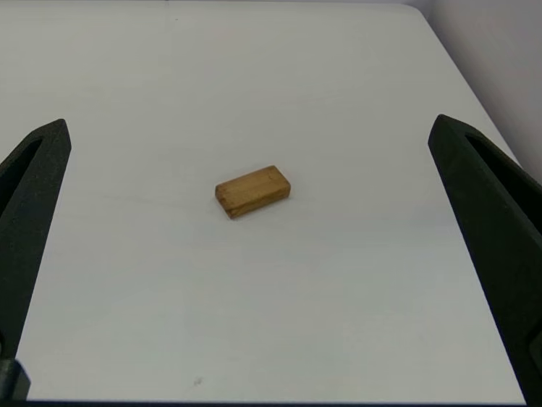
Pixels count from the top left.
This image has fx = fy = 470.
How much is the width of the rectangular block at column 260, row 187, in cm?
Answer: 3.1 centimeters or so.
